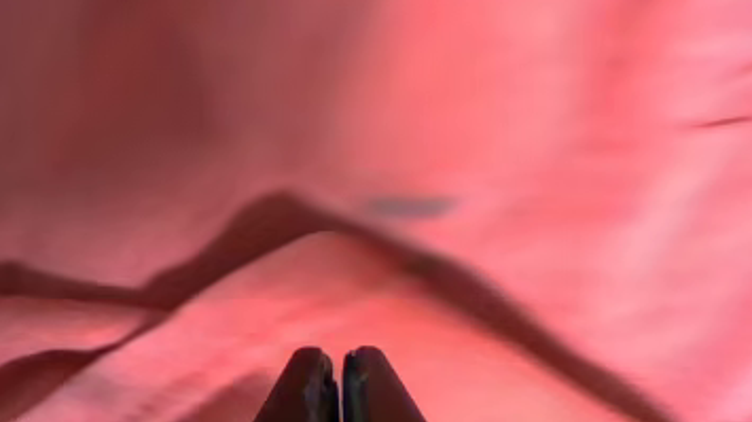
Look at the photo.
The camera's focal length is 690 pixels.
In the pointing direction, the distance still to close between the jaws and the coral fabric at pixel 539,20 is 3.0 inches.
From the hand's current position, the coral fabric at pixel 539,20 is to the right.
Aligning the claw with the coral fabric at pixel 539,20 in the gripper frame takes 1.7 inches right and 1.2 inches up.
